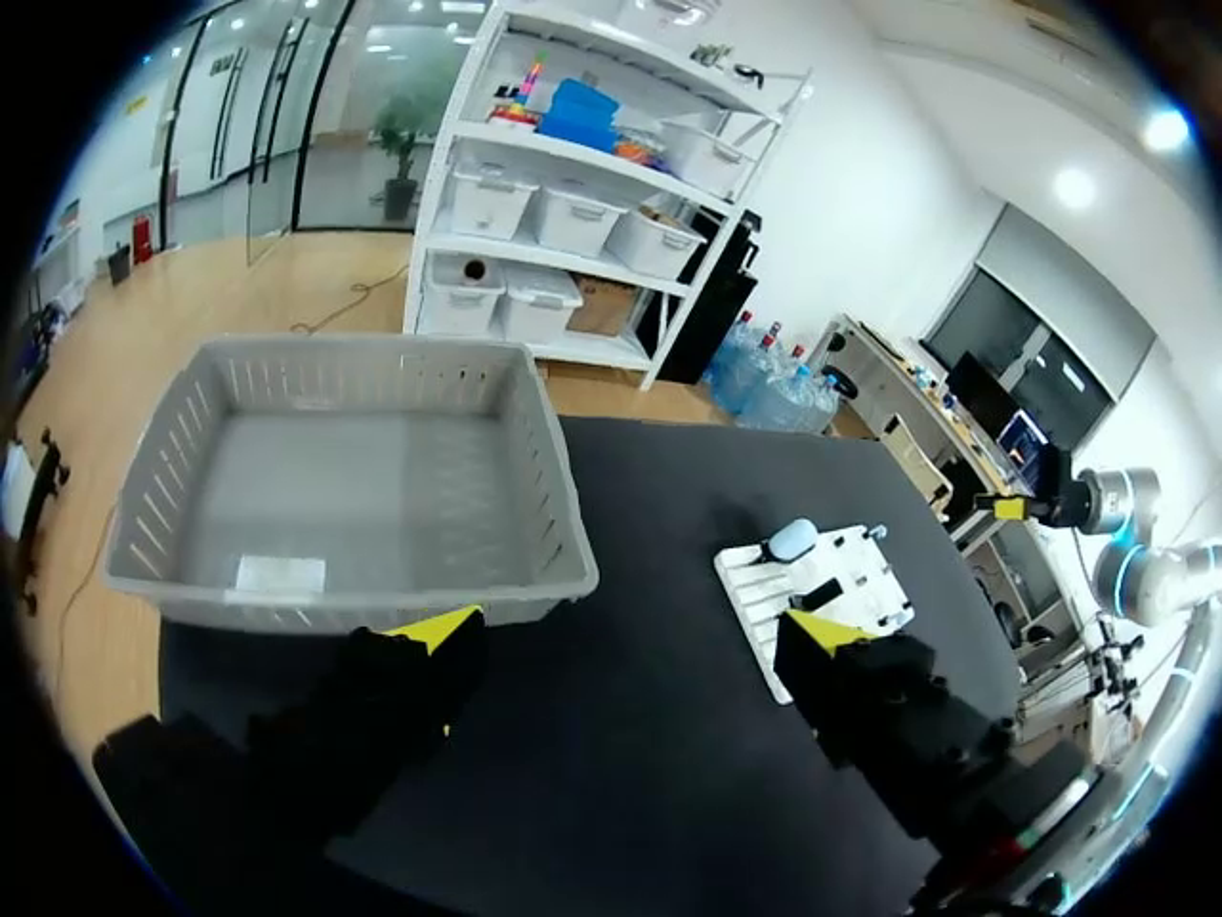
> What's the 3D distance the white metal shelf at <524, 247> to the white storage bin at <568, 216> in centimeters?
around 19.0cm
